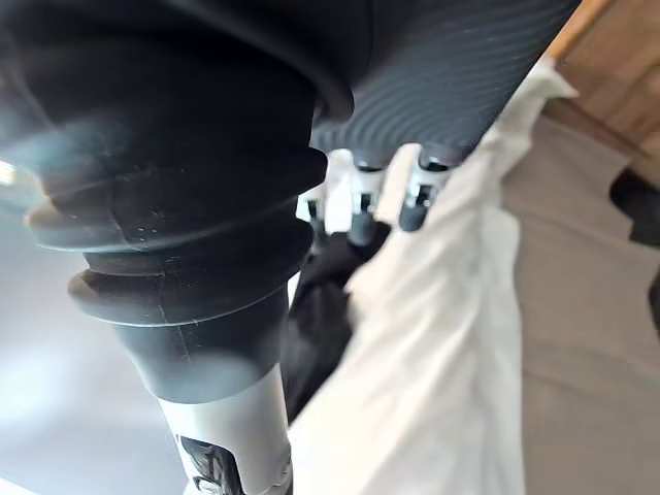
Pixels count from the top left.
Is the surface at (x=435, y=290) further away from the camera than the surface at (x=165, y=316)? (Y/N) Y
